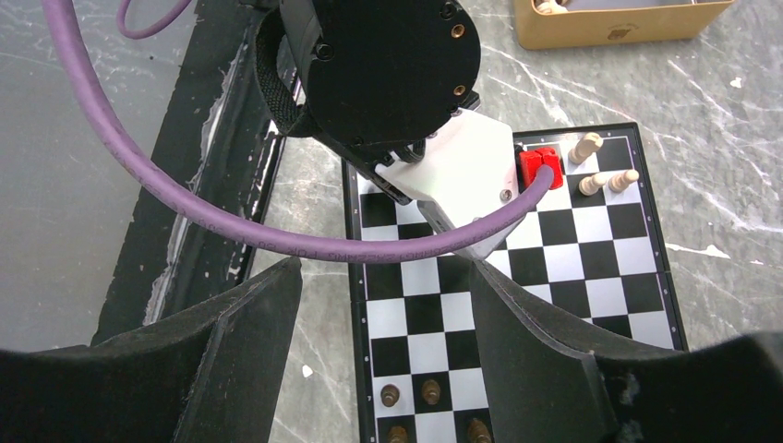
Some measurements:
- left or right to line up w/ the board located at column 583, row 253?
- right
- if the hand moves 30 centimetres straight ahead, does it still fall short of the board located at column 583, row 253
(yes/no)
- no
